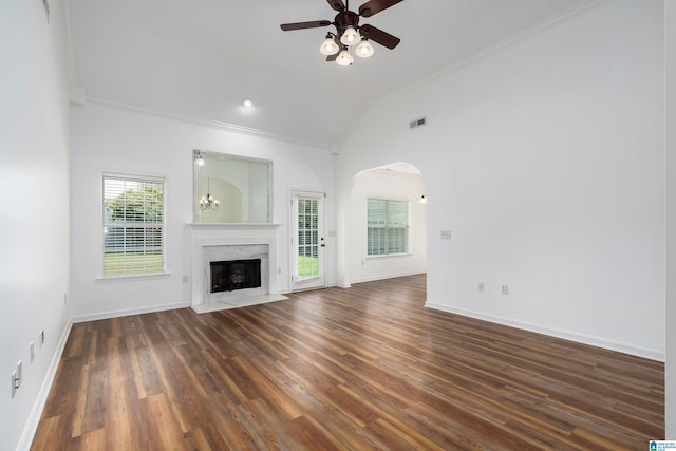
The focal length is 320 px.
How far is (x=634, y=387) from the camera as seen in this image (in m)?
2.63

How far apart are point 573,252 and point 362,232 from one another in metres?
4.82

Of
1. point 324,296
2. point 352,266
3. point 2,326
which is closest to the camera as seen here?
point 2,326

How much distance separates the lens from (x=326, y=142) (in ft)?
23.5

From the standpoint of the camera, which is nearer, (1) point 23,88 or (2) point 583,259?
(1) point 23,88

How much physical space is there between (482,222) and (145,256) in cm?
519

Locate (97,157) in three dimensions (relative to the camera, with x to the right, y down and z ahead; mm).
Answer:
(-3528, -992, 4688)

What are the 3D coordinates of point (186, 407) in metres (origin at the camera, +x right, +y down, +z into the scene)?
(-1.12, 1.34, 2.36)

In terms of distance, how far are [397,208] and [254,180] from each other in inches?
172

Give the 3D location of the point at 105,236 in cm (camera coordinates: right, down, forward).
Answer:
(-348, 16, 477)

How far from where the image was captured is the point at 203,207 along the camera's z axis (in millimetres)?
5664

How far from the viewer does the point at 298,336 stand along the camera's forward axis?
3.91 m

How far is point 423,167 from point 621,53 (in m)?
2.67

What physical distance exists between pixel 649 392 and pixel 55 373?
16.7 ft

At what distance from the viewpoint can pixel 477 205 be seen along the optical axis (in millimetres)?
4637

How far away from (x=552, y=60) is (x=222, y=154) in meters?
5.19

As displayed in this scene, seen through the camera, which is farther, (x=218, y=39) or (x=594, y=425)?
(x=218, y=39)

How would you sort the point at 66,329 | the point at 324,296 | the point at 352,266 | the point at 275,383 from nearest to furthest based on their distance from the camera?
1. the point at 275,383
2. the point at 66,329
3. the point at 324,296
4. the point at 352,266

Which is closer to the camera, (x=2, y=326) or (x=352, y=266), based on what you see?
(x=2, y=326)

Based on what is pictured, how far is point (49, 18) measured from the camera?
2.65 metres

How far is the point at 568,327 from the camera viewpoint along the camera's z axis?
377 centimetres

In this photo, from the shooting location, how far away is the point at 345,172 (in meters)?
7.13

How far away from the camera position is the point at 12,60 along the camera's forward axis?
1.69 metres
